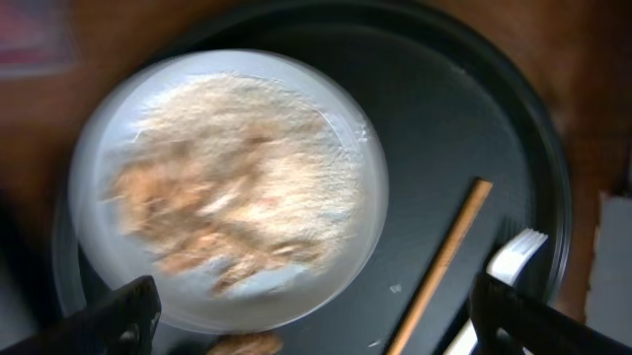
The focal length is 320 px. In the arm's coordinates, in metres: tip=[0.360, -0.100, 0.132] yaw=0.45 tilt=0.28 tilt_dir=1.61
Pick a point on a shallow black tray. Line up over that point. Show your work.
Shallow black tray: at (450, 104)
Where the gripper would land: (294, 189)
Error right in the picture ≈ 0.111 m
Error up in the picture ≈ 0.058 m
Picture right, in the arm's axes = (cos(yaw), sin(yaw)) = (cos(0.45), sin(0.45)) = (0.900, 0.435)
Picture up, in the arm's axes = (-sin(yaw), cos(yaw)) = (-0.435, 0.900)
Move = error right × picture right + error up × picture up = 0.111 × (0.900, 0.435) + 0.058 × (-0.435, 0.900) = (0.075, 0.100) m
Goal = tip + move = (0.360, -0.100) + (0.075, 0.100) = (0.435, 0.000) m
Distance to move = √(0.075² + 0.100²) = 0.125 m
Lined up before moving (within 0.02 m)? 0.125 ≥ 0.02, so no
